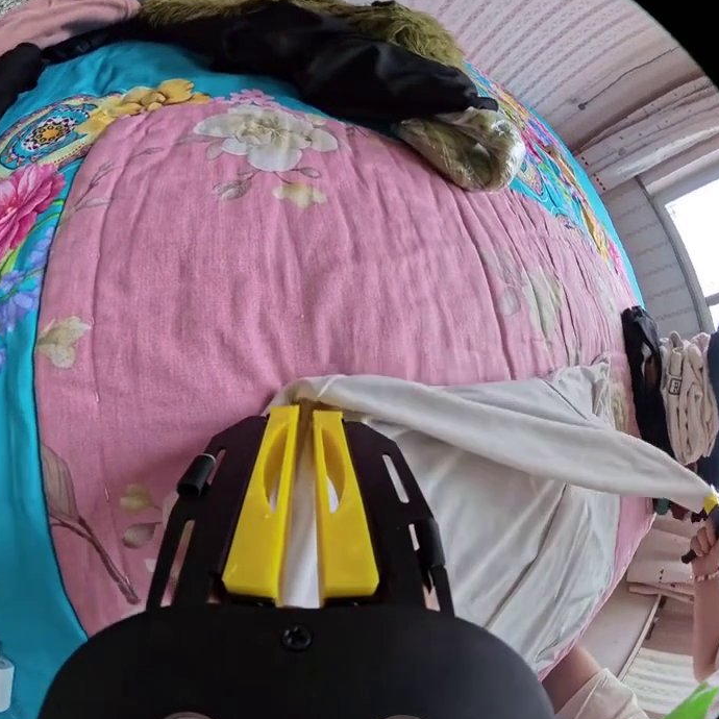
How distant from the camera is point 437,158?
1.171 ft

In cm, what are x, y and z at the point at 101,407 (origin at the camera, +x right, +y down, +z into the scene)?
(-15.8, 2.4, 13.3)

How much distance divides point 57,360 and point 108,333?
1.65 inches

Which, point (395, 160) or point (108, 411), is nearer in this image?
point (108, 411)

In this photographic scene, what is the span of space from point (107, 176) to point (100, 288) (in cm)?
12.4

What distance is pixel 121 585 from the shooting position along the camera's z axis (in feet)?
0.345

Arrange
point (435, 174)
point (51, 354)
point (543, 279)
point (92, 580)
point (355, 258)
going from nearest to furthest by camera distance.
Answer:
point (92, 580) → point (51, 354) → point (355, 258) → point (435, 174) → point (543, 279)

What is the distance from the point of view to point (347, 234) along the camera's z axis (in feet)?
0.835

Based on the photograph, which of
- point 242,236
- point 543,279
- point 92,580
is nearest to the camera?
point 92,580

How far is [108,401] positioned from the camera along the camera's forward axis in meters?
0.137

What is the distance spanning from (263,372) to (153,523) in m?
0.122

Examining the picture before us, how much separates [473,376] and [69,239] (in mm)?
377

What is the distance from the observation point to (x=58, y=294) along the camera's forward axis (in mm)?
135

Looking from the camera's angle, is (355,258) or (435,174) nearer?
(355,258)

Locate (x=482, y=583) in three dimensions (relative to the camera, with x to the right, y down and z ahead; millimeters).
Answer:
(141, 223, 238)

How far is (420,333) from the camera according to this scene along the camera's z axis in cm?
26.1

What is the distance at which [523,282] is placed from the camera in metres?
0.392

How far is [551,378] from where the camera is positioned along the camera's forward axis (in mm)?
367

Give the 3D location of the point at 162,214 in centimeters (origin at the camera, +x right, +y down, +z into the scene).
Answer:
(-14.7, -12.1, 18.3)

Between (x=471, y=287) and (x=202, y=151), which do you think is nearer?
(x=202, y=151)

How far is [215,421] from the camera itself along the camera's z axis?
6.50 inches

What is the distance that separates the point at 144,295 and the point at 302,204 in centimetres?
15.5

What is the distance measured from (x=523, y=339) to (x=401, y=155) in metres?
0.283
